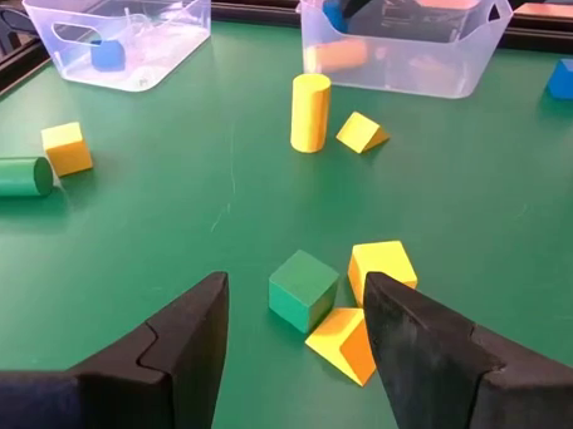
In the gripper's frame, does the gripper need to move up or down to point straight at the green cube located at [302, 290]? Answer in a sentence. For pointing at the green cube located at [302, 290], the required vertical shift in the gripper's own frame is down.
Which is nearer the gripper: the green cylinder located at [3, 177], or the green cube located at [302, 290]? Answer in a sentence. Of the green cube located at [302, 290] and the green cylinder located at [3, 177], the fingertips are closer to the green cube.
